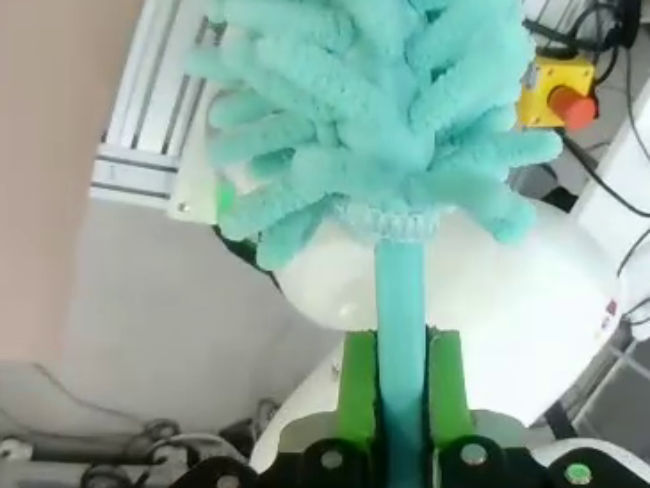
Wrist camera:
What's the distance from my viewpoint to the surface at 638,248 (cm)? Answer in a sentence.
Looking through the camera, the surface at 638,248 is about 78.3 cm away.
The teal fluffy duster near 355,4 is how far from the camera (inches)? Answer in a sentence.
The camera is separated from the teal fluffy duster near 355,4 by 4.3 in.
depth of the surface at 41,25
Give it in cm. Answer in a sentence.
The z-distance from the camera to the surface at 41,25 is 36.5 cm.
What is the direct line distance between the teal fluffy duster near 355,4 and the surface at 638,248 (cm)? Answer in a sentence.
The teal fluffy duster near 355,4 and the surface at 638,248 sit about 78.8 cm from each other.
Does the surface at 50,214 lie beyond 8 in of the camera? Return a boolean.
True
